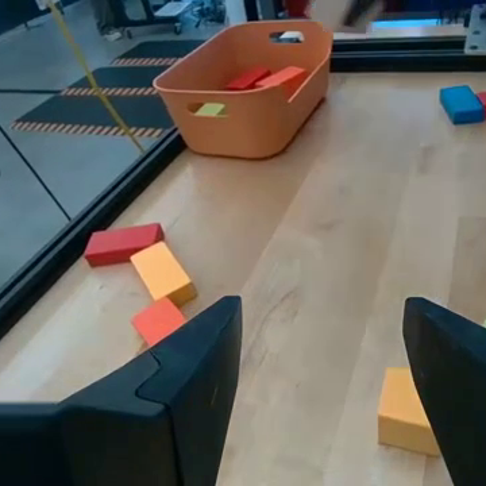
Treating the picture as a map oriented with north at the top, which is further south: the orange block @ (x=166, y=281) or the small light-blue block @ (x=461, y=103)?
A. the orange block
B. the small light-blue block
A.

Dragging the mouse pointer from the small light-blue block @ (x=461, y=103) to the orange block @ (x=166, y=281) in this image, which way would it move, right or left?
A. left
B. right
A.

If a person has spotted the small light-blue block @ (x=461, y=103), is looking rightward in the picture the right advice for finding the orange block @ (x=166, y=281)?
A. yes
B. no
B.

